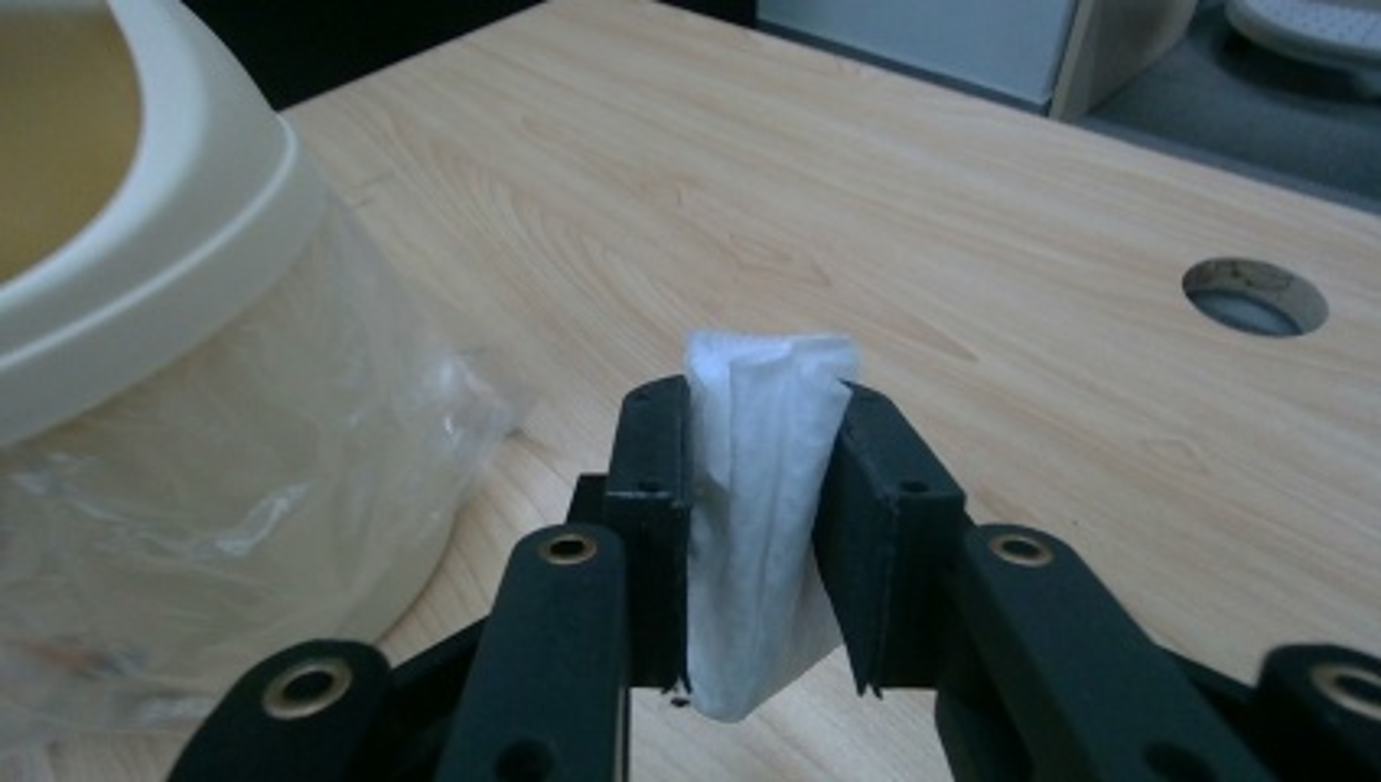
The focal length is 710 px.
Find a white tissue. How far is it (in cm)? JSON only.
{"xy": [770, 395], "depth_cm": 9.3}
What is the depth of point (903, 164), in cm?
37.7
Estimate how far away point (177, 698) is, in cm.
17.7
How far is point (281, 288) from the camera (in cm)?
15.4
